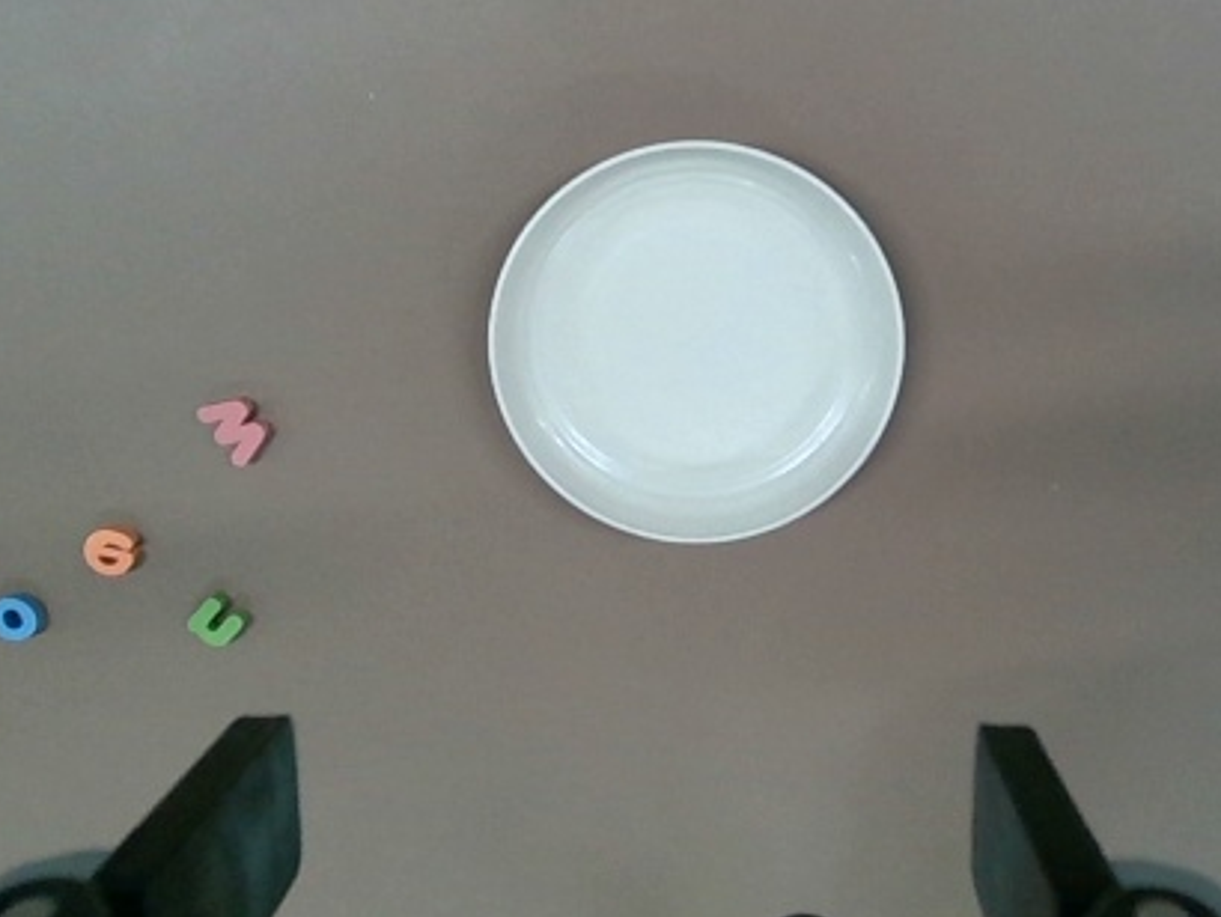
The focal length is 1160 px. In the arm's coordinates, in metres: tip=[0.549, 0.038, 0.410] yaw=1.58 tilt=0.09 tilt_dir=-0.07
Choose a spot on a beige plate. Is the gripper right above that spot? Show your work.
Beige plate: pixel (698, 340)
Where the gripper would land: (696, 281)
Offset right in the image ≈ 0.000 m
Offset up in the image ≈ -0.029 m
Image right, in the arm's axes = (cos(yaw), sin(yaw)) = (cos(1.58), sin(1.58)) = (-0.009, 1.000)
Image up, in the arm's axes = (-sin(yaw), cos(yaw)) = (-1.000, -0.009)
Move = offset right · image right + offset up · image up = 0.000 · (-0.009, 1.000) + (-0.029) · (-1.000, -0.009) = (0.029, 0.000) m
Goal = tip + move = (0.549, 0.038) + (0.029, 0.000) = (0.578, 0.038) m
Distance to move = √(0.029² + 0.000²) = 0.029 m
Lined up (within 0.02 m)? 0.029 ≥ 0.02, so no
